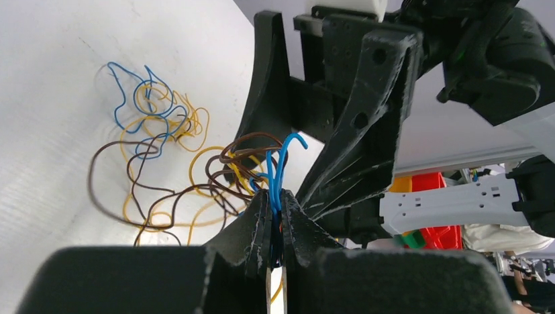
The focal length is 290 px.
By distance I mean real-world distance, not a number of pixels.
> Distance of the spot at (164, 146) relative to the spot at (153, 152)?
1.8 cm
> Distance of the spot at (3, 133) relative to the spot at (83, 166)?
6.9 cm
> Distance of the spot at (77, 69) relative to the spot at (269, 219)?
32.8 cm
> Is the distance from the camera to the spot at (389, 233) smaller than the distance from the camera to the spot at (3, 133)?
no
